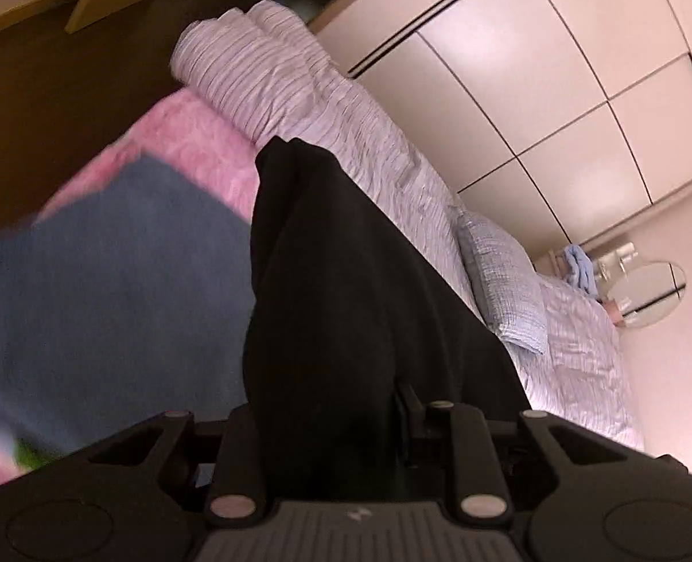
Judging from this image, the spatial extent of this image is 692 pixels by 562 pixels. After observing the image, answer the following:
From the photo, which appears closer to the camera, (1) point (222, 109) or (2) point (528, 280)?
(1) point (222, 109)

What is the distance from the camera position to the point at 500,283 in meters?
1.04

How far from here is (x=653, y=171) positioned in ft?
6.80

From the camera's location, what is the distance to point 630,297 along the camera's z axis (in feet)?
6.96

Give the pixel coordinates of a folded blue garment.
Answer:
(104,294)

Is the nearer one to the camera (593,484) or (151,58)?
(593,484)

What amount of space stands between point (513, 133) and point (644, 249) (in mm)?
1053

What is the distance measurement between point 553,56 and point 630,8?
541mm

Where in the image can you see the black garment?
(345, 283)

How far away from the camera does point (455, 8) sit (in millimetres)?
1643

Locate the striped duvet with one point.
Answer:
[310,82]

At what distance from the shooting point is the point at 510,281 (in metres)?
1.06

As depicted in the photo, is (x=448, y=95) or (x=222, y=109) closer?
(x=222, y=109)

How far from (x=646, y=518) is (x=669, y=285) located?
8.666ft

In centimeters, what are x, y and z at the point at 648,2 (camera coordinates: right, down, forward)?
(150.7, -141.8, 137.8)

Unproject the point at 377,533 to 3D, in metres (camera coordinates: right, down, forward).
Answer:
(0.004, 0.038, 0.056)

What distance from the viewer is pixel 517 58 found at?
5.819 feet

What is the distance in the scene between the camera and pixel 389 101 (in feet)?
6.63

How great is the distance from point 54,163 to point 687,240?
295.0 centimetres

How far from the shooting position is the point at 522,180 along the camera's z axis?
225.0 cm

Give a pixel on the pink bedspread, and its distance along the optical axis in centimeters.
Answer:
[184, 139], 64.4 centimeters
